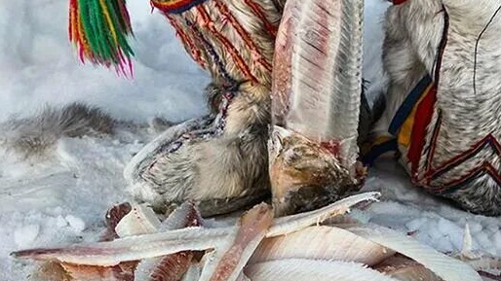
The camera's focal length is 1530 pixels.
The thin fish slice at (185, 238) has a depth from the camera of 135 centimetres.
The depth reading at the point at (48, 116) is 176 centimetres.
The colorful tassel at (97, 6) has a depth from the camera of 163 centimetres.
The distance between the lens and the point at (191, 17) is 156 centimetres.
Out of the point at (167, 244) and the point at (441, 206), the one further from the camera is the point at (441, 206).
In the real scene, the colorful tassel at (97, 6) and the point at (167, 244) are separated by 38 centimetres, point to point.
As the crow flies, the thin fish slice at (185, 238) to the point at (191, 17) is 30 centimetres.
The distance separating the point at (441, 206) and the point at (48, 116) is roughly 47 centimetres.
